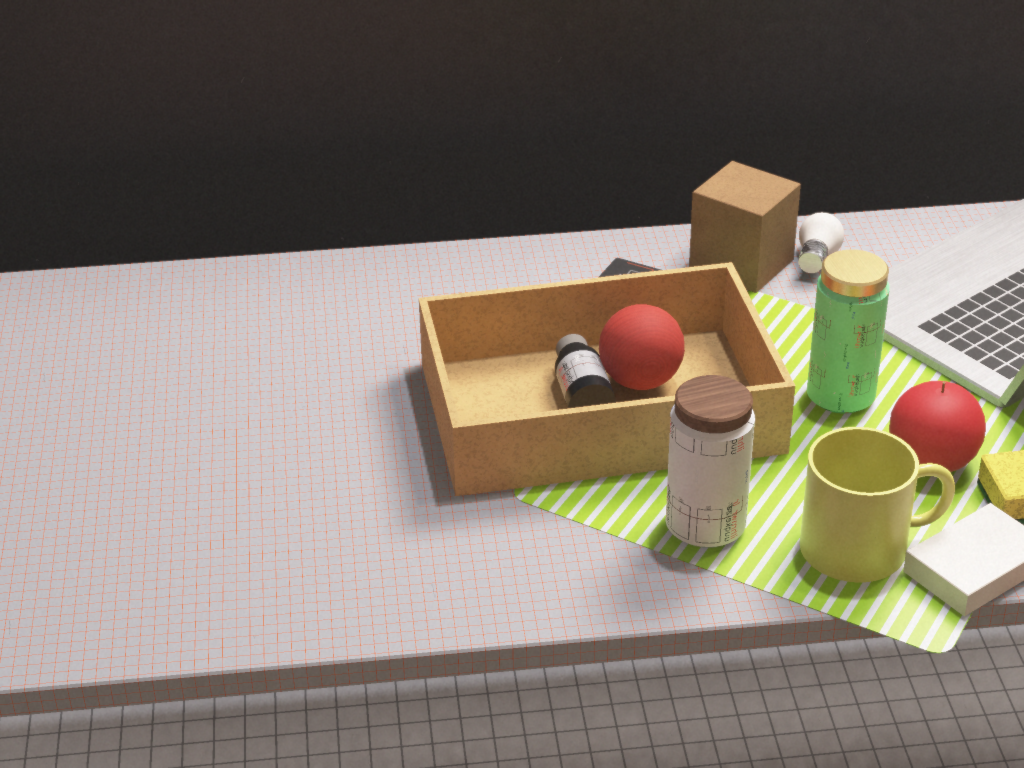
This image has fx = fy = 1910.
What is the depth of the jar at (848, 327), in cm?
174.6
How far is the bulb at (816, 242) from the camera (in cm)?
200.1
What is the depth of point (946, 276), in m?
1.898
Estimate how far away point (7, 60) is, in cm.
201.0
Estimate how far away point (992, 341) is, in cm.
180.6
